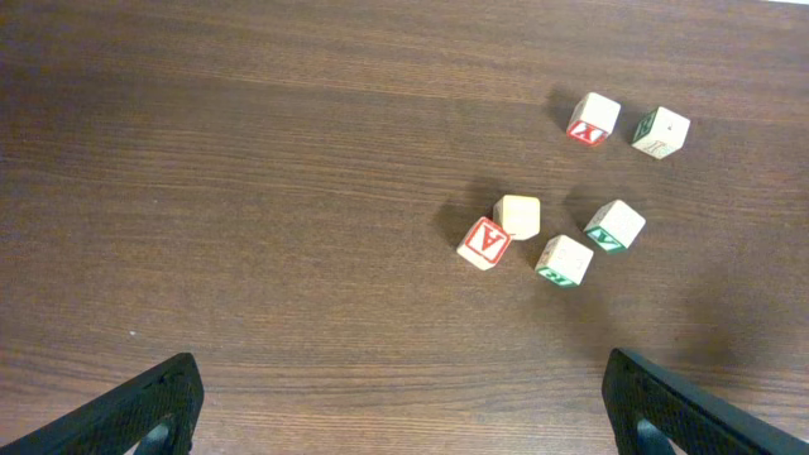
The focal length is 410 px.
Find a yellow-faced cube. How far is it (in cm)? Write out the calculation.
Position in the image: (517, 216)
Opposite edges: (516, 195), (516, 240)
Size in pixels = 240 - 195 = 45 px
Real size ≈ 3.7 cm
Depth = focal length × real size / size in pixels = 410 × 3.7 / 45 = 33.7 cm
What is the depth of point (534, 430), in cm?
32.8
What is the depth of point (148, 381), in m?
0.077
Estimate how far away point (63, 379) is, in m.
0.310
